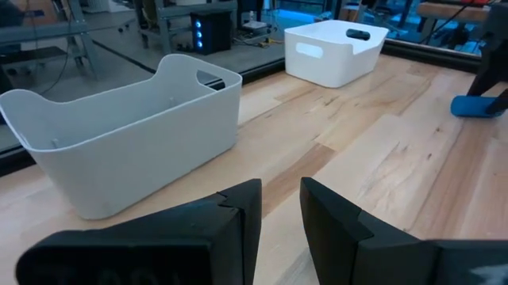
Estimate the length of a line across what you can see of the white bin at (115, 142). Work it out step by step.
True span ~ 17.5 cm
Edges: (34, 159), (237, 113)
Apparent span = sqrt((237 - 34)**2 + (159 - 113)**2) = 208 px
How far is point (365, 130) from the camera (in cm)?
35.3
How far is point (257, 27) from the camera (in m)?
3.75
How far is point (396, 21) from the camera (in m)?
3.38
